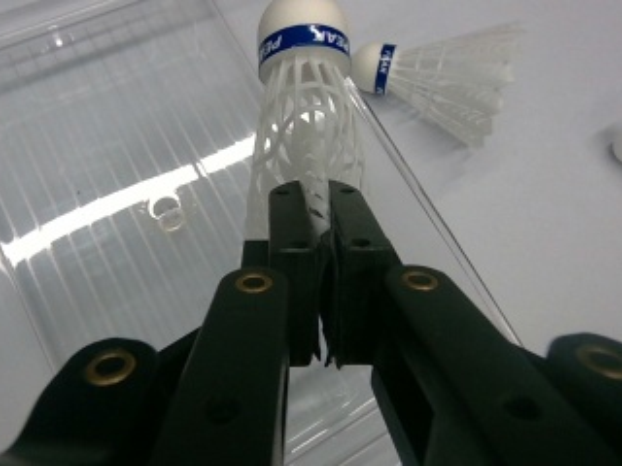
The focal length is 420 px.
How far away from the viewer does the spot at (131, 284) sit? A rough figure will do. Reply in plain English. Its depth is about 19 cm.
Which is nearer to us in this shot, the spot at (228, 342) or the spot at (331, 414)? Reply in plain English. The spot at (228, 342) is closer to the camera.
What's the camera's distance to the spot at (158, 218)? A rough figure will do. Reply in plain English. That's 20 cm.
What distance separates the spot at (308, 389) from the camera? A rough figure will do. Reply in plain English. 20 cm, roughly.
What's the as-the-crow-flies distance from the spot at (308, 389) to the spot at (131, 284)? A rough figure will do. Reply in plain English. About 10 cm apart.
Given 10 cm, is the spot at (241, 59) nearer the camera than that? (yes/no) No.
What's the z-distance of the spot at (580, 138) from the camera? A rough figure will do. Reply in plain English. Around 27 cm.
